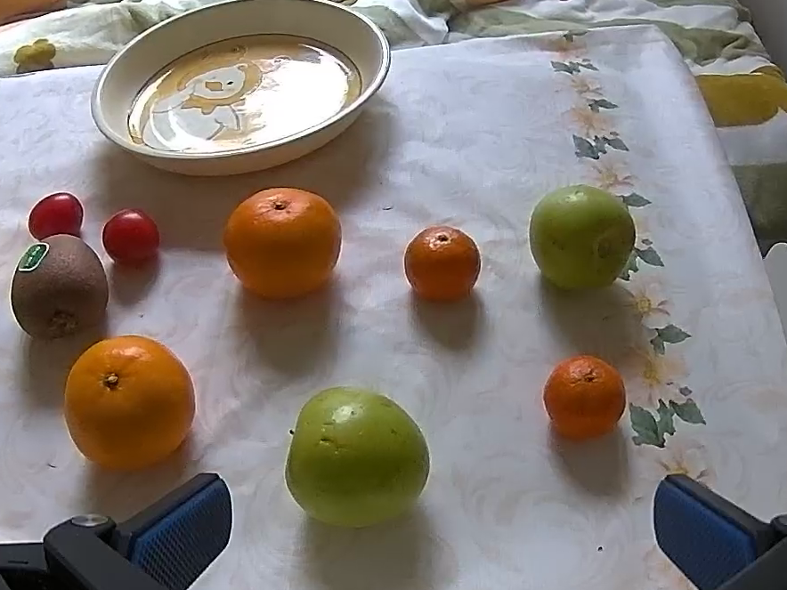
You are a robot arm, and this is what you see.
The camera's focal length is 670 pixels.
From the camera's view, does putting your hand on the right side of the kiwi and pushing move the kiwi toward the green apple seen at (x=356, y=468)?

no

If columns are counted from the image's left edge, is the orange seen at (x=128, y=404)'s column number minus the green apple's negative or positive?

negative

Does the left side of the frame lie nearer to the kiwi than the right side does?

yes

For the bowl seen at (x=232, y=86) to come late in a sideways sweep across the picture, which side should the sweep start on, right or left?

right

